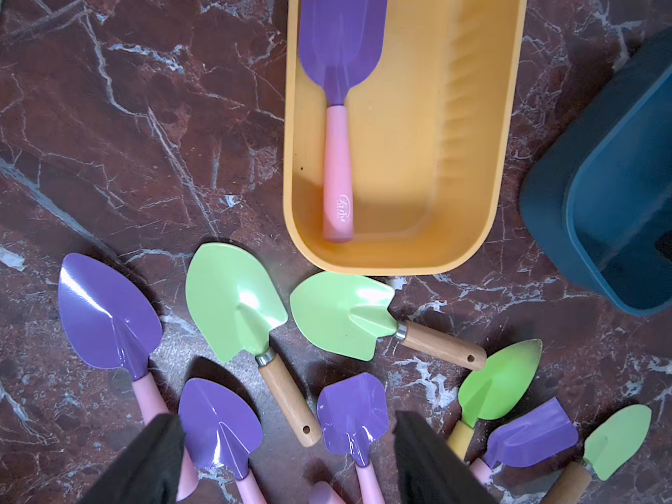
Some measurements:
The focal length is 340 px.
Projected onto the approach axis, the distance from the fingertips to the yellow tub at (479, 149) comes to 20.5 cm.
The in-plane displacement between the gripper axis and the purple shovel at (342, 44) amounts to 4.4 cm right and 9.6 cm up.
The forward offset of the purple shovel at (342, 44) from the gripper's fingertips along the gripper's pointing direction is 23.6 cm.
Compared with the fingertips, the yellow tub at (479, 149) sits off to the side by 15.4 cm right.
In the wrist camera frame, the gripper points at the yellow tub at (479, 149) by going up.
